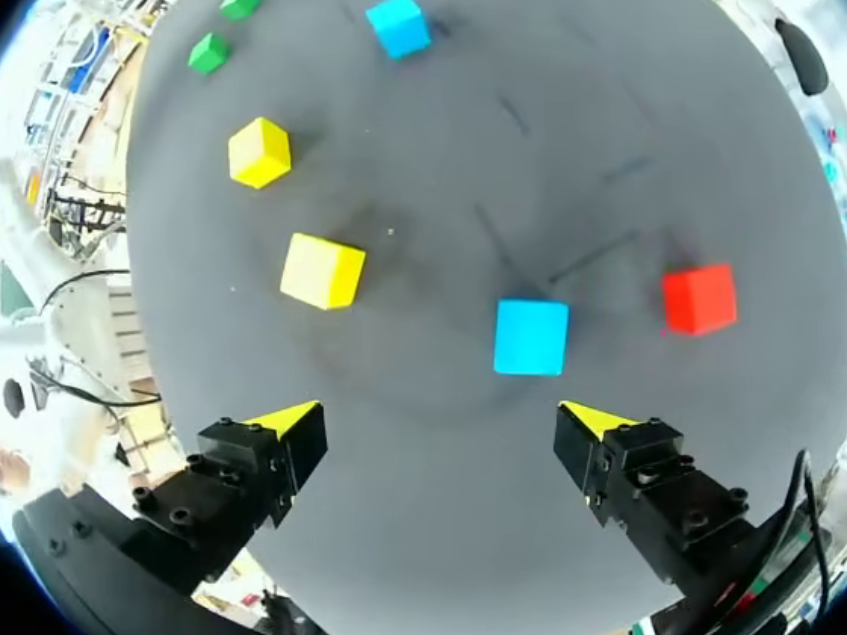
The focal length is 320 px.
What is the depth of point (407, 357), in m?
0.17
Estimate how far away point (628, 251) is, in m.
0.15
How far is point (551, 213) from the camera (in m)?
0.16
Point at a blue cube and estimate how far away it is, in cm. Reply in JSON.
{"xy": [531, 337], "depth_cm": 12.9}
